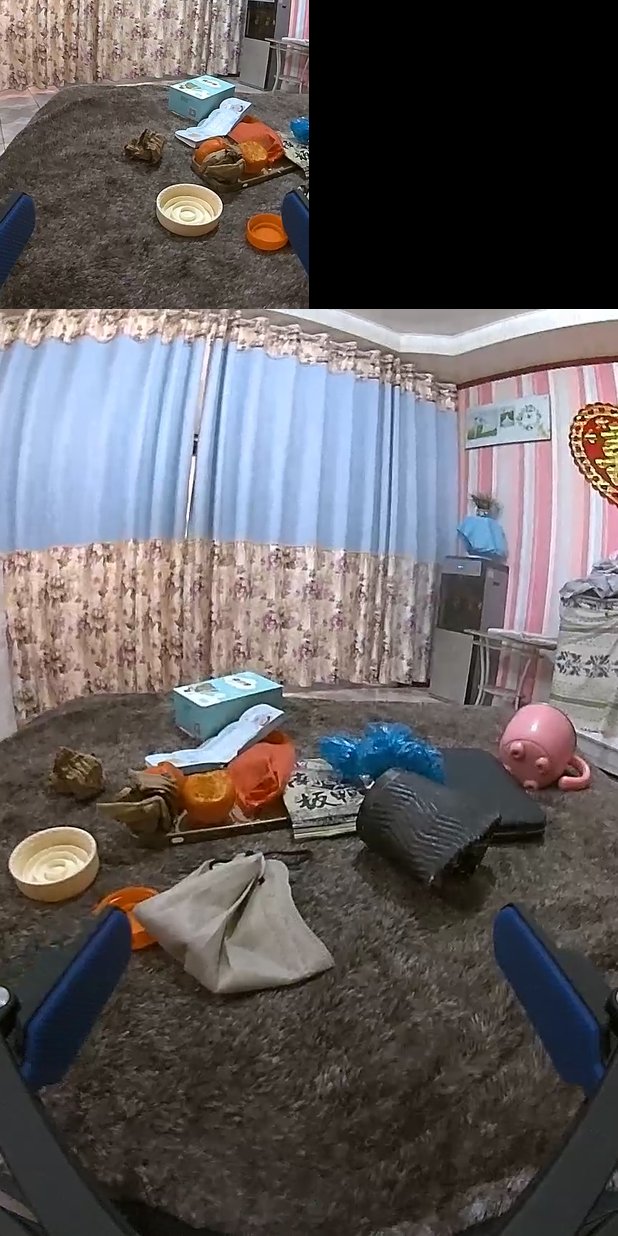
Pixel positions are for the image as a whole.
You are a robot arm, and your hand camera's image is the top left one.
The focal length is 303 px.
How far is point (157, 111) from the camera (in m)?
0.529
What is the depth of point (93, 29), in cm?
243.7
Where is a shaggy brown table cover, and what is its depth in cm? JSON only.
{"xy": [108, 287], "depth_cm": 18.9}
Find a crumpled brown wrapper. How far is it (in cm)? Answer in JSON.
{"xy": [145, 146], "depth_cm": 34.9}
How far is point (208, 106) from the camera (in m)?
0.498
